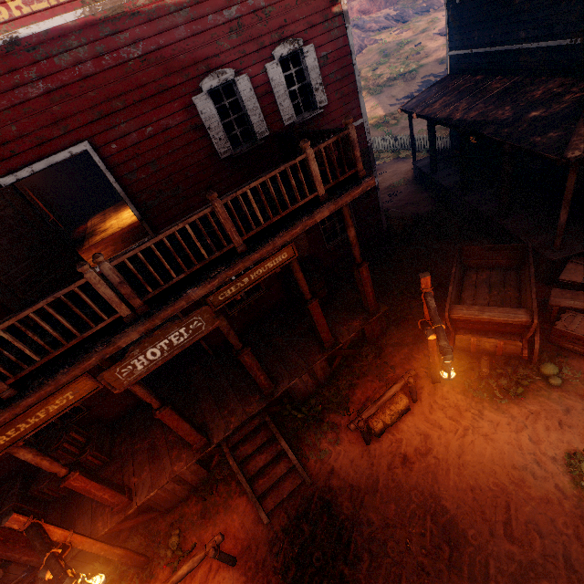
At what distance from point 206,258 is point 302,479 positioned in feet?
17.2

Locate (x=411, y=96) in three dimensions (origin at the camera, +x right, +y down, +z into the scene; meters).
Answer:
(11.09, -18.09, 26.98)

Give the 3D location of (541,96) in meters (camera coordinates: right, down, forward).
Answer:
(6.67, -5.23, 7.81)

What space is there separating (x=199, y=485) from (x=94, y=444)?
2.90 m

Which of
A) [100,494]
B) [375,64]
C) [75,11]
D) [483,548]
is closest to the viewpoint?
[483,548]

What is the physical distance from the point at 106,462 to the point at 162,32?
33.2 ft

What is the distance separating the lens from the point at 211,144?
23.5ft

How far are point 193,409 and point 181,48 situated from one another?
8.53 m

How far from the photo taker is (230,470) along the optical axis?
7.35m

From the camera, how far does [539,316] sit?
754cm

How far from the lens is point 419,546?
16.9 ft

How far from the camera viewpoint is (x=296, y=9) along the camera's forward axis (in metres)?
6.95

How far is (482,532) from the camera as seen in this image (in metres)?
5.00

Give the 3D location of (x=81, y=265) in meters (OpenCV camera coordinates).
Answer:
(-2.93, -0.36, 4.07)

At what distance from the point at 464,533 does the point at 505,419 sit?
235cm

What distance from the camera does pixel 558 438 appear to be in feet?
18.3

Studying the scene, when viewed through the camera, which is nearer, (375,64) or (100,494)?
(100,494)

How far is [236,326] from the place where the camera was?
31.3ft

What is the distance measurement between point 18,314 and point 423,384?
26.2ft

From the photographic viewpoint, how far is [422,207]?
1355 cm

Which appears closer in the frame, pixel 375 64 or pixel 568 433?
pixel 568 433

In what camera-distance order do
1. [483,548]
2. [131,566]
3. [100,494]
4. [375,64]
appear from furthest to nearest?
[375,64]
[131,566]
[100,494]
[483,548]
